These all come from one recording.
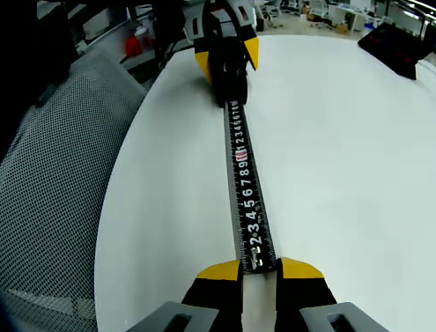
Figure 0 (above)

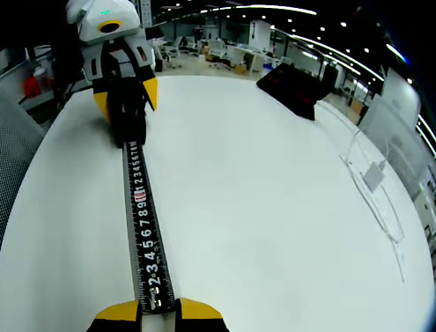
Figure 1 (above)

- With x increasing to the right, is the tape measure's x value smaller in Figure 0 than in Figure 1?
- No.
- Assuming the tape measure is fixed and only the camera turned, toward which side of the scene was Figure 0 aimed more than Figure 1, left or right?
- Left.
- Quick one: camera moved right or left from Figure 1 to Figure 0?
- Left.
